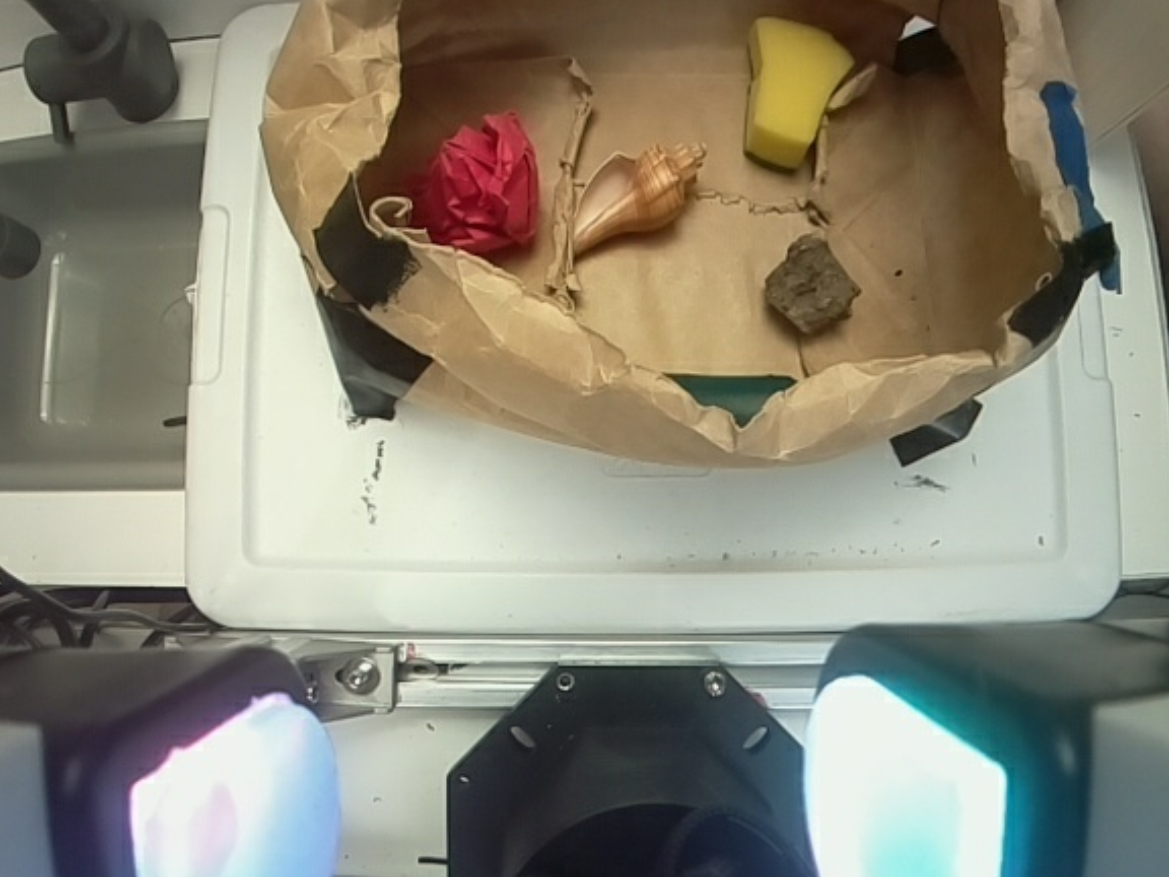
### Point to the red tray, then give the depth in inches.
not in view

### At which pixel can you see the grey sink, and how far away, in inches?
(49,342), 14 inches

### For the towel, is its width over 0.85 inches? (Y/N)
towel not found

